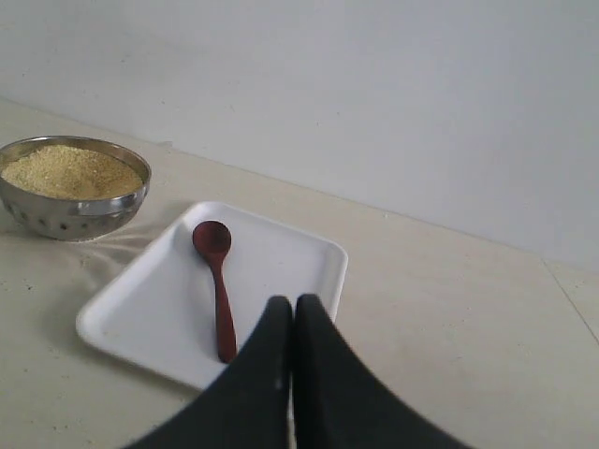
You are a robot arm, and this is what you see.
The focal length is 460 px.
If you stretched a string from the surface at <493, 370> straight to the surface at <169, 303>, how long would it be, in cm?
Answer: 31.3 cm.
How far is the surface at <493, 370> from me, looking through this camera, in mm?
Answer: 449 mm.
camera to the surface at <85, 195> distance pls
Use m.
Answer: 0.461 m.
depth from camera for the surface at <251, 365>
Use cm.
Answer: 8.2 cm.
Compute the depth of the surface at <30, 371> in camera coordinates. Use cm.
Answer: 32.1 cm.
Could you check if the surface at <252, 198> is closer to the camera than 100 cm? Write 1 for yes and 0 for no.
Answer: 1
